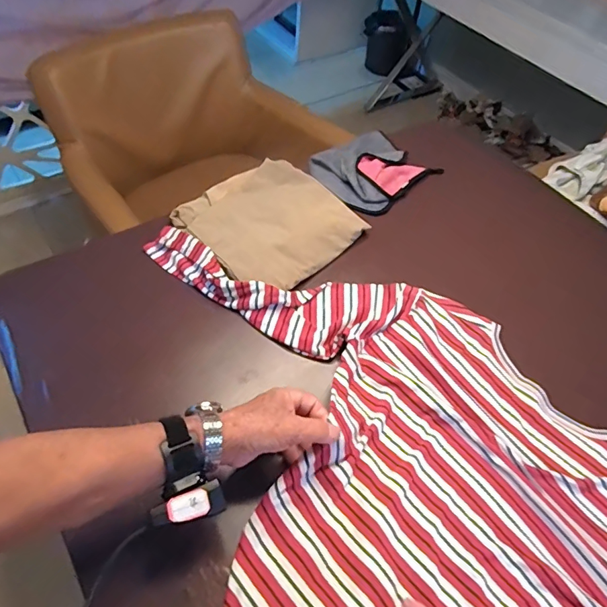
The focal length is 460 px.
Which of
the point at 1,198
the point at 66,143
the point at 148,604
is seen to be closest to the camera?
the point at 148,604

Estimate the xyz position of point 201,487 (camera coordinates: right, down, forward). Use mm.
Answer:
(-98, 178, 445)

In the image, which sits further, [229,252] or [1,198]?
[1,198]

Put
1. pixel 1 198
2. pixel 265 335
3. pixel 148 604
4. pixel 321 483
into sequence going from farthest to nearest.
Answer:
pixel 1 198
pixel 265 335
pixel 321 483
pixel 148 604

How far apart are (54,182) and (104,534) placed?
72.74 inches

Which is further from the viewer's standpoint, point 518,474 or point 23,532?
point 518,474

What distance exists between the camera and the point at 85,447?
39.0 cm

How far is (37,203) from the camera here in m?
1.902

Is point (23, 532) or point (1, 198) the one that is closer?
point (23, 532)

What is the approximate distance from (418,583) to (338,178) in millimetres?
664

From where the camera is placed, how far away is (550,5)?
2129 mm

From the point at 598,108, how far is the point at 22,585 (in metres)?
2.774

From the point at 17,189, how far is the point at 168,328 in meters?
1.423

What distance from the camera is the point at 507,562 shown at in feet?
1.660

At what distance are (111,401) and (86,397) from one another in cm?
4.3

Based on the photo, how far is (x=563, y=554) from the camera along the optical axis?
20.03 inches

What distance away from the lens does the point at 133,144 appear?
1297 millimetres

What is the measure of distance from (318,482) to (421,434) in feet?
0.486

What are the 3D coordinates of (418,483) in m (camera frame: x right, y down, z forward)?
(0.138, 0.215, 0.551)

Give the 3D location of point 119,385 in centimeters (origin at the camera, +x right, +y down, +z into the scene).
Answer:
(-32.9, 14.7, 82.3)

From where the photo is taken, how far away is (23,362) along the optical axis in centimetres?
73.1

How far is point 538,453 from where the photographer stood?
0.579m

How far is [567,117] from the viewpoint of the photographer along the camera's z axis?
2.274 meters
